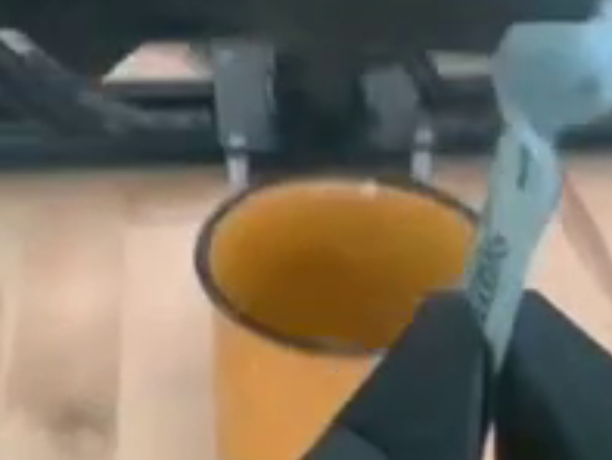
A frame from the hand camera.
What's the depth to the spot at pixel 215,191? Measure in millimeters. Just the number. 574
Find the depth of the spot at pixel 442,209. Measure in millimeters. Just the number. 392
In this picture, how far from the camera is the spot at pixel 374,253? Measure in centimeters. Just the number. 40.6
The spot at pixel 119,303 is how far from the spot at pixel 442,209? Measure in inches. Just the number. 7.0
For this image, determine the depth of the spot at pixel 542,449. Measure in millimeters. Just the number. 79
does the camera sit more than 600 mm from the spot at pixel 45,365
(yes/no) No
